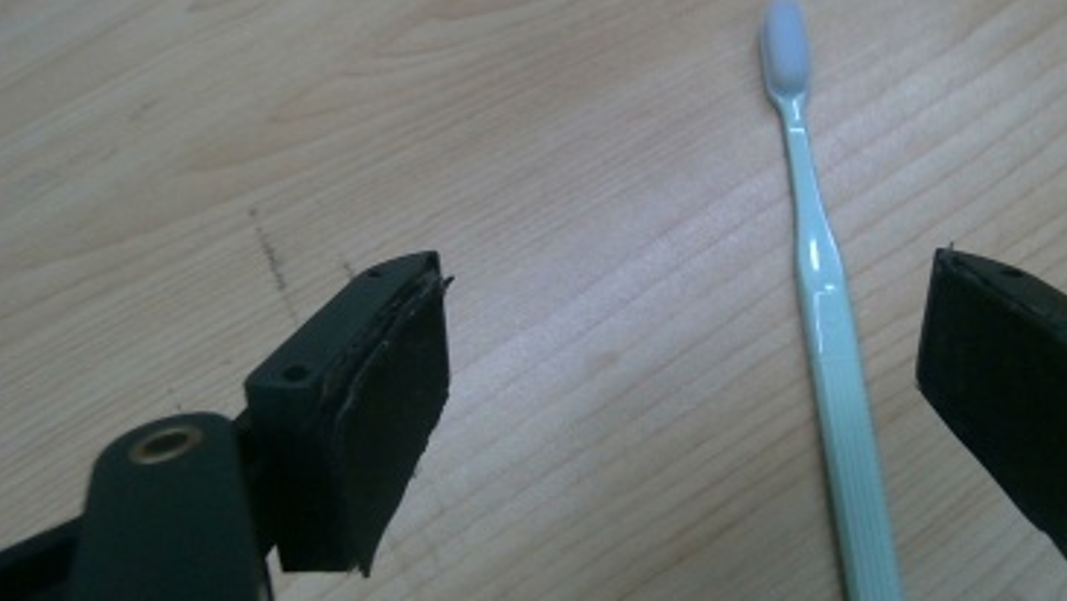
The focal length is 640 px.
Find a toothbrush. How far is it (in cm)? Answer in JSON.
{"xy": [820, 296], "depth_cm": 17.2}
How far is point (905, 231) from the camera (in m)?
0.176
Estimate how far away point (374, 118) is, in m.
0.202
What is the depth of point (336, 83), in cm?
20.6
